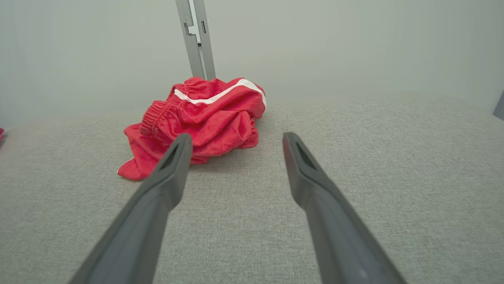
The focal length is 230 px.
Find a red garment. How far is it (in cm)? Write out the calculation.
Position in the image: (211, 110)
Edges: (128, 138), (265, 103)
Span in the image = √((265 − 128)² + (138 − 103)²) = 141 px
Physical span ≈ 19.7 cm
Depth = focal length × physical span / span in the image = 230 × 19.7 / 141 = 32.1 cm
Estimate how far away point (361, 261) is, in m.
0.06
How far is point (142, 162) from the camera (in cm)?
29.3
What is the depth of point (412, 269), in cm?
17.3
